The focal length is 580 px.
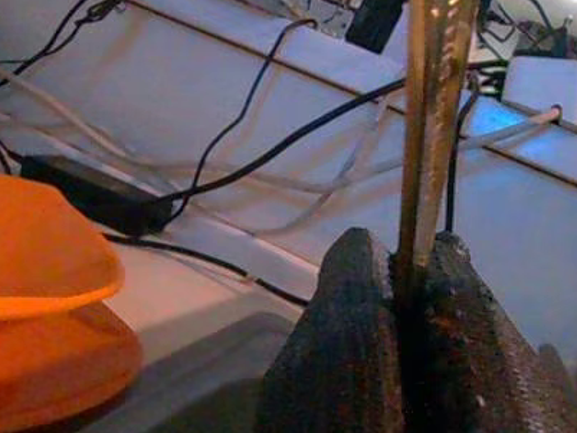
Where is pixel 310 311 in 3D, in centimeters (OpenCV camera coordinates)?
(0.3, 1.2, 7.4)

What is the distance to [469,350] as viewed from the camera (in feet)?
0.211

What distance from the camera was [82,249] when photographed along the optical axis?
0.321 m

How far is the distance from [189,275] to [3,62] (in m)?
0.326

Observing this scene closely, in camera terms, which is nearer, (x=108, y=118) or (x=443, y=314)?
(x=443, y=314)

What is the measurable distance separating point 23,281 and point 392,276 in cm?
28.4

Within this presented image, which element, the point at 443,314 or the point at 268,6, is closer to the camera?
the point at 443,314

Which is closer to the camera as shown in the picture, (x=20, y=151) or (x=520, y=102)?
(x=520, y=102)

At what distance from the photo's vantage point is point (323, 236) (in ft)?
1.679

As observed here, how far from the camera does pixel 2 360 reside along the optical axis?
280mm

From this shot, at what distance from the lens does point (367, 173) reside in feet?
1.582

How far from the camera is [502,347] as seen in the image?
2.54 inches

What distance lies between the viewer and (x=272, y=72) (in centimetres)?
50.9

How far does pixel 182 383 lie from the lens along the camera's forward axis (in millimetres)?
334

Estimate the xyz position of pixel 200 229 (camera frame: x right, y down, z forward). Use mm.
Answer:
(-80, 12, 545)

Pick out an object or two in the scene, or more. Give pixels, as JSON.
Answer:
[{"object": "spoon", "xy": [441, 43]}]

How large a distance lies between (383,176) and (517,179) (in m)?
0.110

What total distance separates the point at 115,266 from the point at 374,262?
0.797 feet
